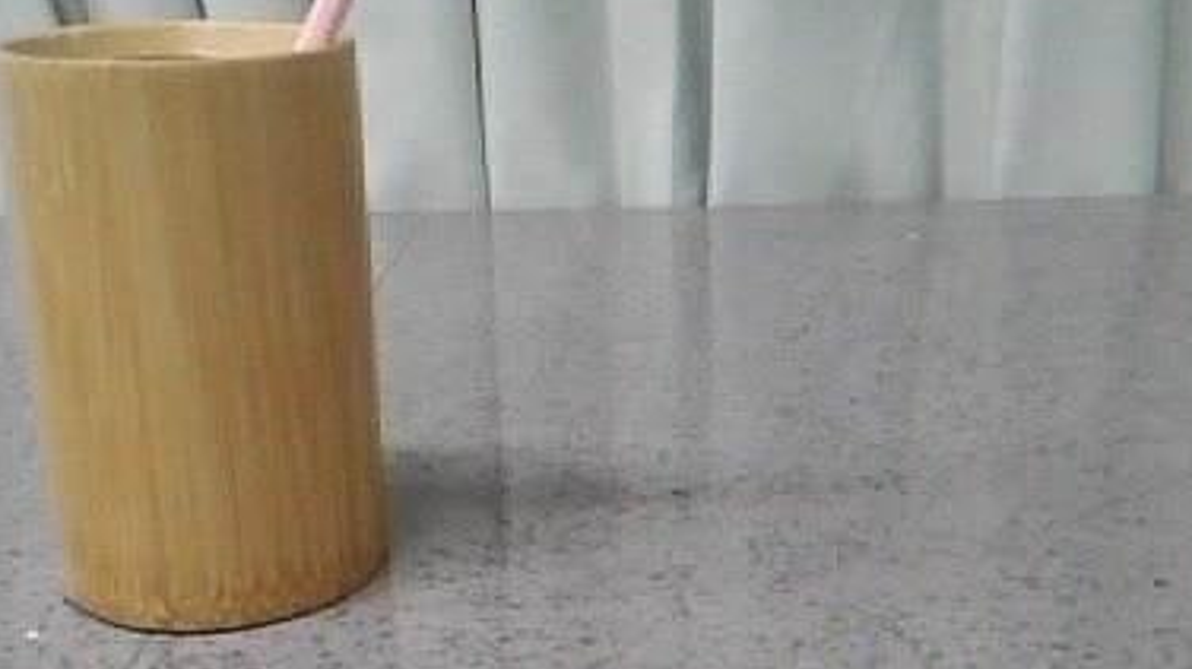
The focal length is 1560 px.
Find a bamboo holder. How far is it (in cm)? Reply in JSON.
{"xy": [198, 321], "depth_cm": 33.7}
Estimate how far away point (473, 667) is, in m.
0.345
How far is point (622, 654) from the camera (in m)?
0.347
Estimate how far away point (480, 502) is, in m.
0.431
